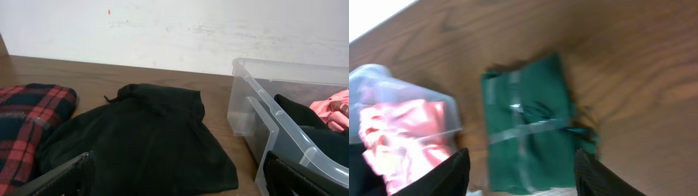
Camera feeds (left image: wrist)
Relative to the TCP, is the black garment at (142,135) off to the right? True or false? -> False
Tell me the along-axis distance from the gripper's tips to the black garment at (142,135). I need it in meters. A rough figure will do. Tell me briefly. -> 0.15 m ahead.
